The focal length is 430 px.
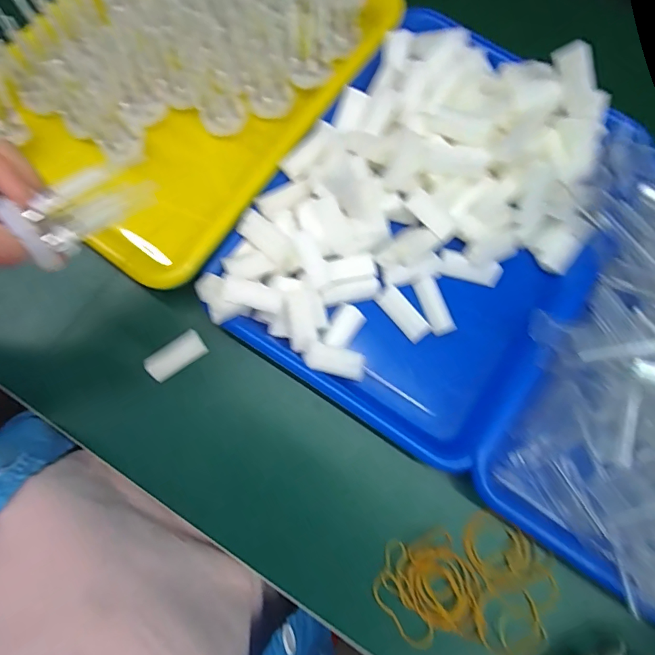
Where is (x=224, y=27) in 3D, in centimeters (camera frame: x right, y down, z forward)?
(-8.9, -25.8, 36.7)

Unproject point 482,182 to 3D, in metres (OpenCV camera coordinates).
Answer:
(0.123, -0.115, 0.351)

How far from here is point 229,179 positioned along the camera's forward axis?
1.132ft

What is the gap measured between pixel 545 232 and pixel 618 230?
0.051 meters

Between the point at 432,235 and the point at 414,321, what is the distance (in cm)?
7.1

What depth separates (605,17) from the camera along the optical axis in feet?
5.359

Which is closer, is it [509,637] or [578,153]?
[509,637]

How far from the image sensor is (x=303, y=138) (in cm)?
34.3

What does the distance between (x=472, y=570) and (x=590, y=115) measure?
0.351 m

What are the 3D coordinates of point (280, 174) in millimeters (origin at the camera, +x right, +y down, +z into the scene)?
(-38, -121, 339)

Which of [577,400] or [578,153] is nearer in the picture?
[577,400]

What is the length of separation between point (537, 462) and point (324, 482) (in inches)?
6.50

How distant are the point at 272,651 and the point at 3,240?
0.303 meters

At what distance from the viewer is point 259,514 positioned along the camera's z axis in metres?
0.352

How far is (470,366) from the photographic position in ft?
1.134

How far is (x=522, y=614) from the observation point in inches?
12.26

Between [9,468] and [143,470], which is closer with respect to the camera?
[9,468]

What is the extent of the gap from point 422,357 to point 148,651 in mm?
259

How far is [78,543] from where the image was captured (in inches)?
8.77

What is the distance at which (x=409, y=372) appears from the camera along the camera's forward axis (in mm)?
349

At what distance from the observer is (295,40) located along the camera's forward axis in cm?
36.0

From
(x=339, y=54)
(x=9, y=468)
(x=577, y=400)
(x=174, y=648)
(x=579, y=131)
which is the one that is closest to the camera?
(x=174, y=648)

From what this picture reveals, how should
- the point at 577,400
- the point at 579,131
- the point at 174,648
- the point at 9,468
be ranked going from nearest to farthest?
the point at 174,648 → the point at 9,468 → the point at 577,400 → the point at 579,131
